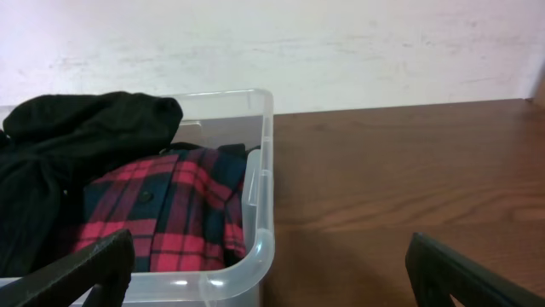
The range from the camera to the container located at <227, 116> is 36.0 centimeters.
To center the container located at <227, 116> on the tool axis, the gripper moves 5.7 centimeters to the left and 3.6 centimeters down.
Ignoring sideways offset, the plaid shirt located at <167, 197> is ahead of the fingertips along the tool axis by 11.4 centimeters.
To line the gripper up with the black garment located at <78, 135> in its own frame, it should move 19.2 centimeters to the left and 2.7 centimeters down.
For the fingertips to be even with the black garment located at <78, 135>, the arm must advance 18.2 centimeters.
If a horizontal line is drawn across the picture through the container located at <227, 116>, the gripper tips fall below it.
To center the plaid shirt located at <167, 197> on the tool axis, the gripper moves 8.3 centimeters to the left and 5.3 centimeters down.
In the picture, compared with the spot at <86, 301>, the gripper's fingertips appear higher.
